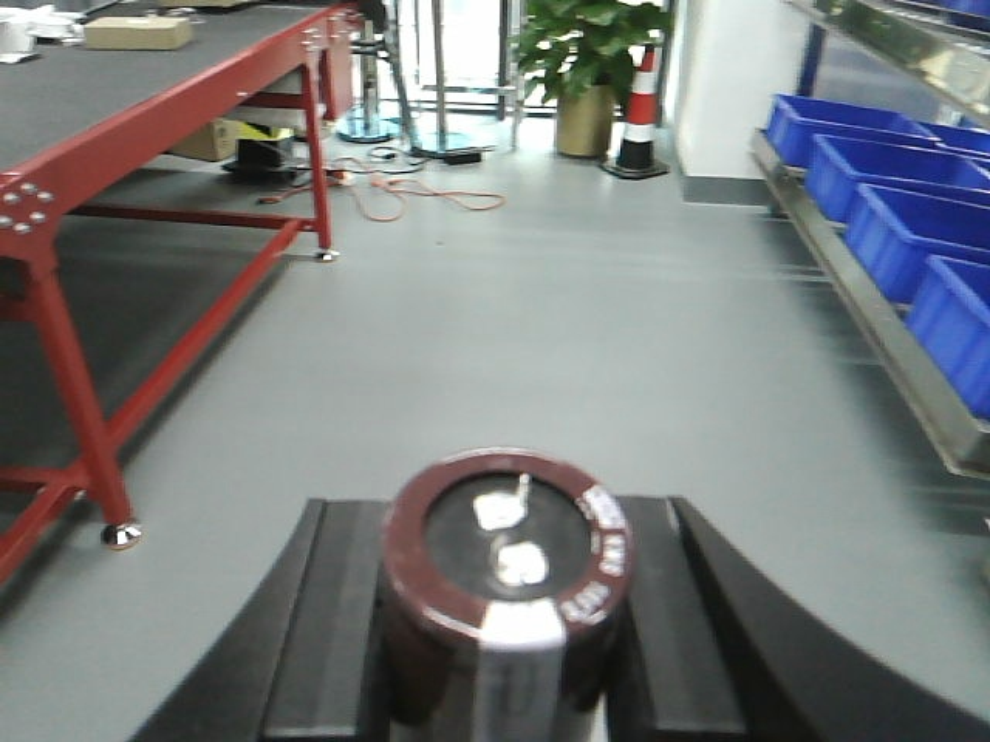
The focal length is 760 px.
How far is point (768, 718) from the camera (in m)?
0.078
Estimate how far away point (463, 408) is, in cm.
194.0
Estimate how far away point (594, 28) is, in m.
3.204
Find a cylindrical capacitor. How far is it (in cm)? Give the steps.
Pixel: (506, 547)
Edge pixels: (384, 595), (624, 595)
Size in pixels = 624 − 384 = 240 px
Physical size ≈ 2.8 cm
Depth = focal length × physical size / size in pixels = 760 × 2.8 / 240 = 8.9 cm
